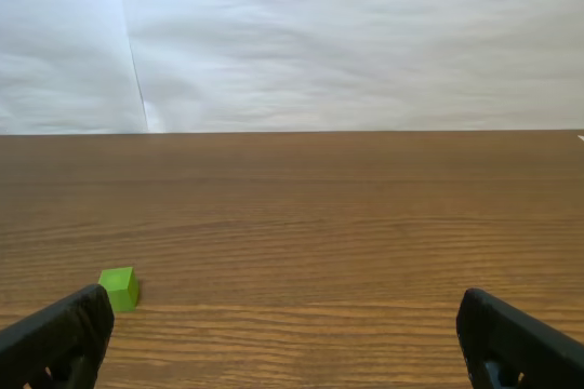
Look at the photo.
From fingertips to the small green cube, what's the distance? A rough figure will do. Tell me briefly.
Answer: The straight-line distance between the gripper tips and the small green cube is 10 inches.
